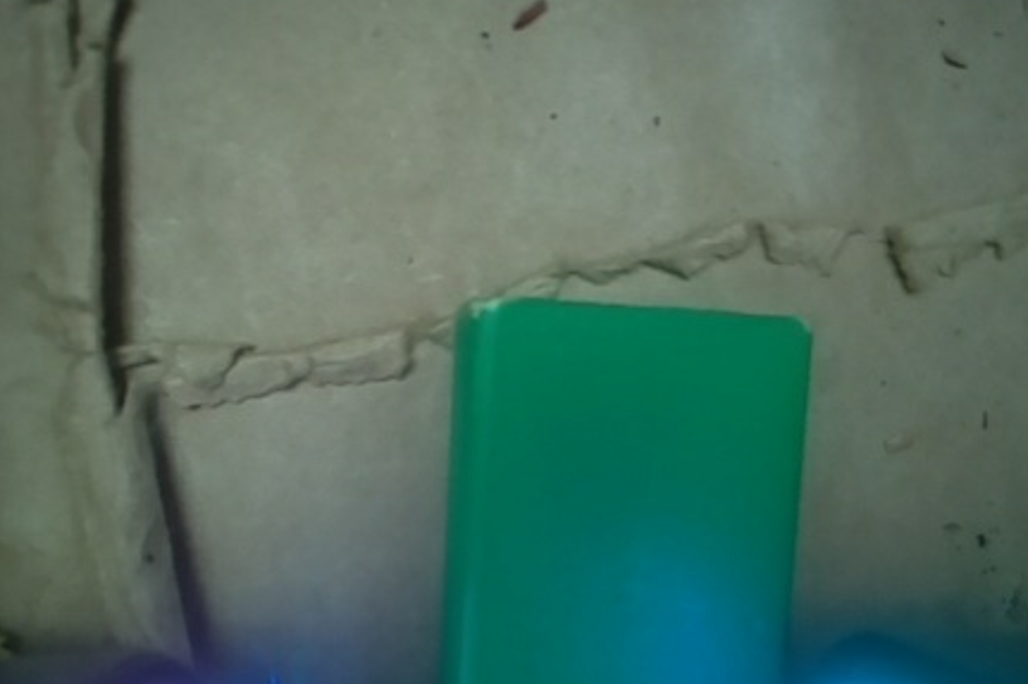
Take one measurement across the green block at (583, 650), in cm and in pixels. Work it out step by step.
True size: about 2.8 cm
Edges: (445, 643), (780, 662)
Apparent size = sqrt((780 - 445)^2 + (662 - 643)^2) = 336 px
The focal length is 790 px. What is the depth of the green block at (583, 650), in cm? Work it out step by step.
Depth = focal length * true size / apparent size = 790 * 2.8 / 336 = 6.6 cm
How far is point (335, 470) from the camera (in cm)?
7.6
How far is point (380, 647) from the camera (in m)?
0.077
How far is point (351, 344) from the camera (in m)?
0.074
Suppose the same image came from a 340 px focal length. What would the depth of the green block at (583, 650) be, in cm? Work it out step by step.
Depth = focal length * true size / apparent size = 340 * 2.8 / 336 = 2.8 cm
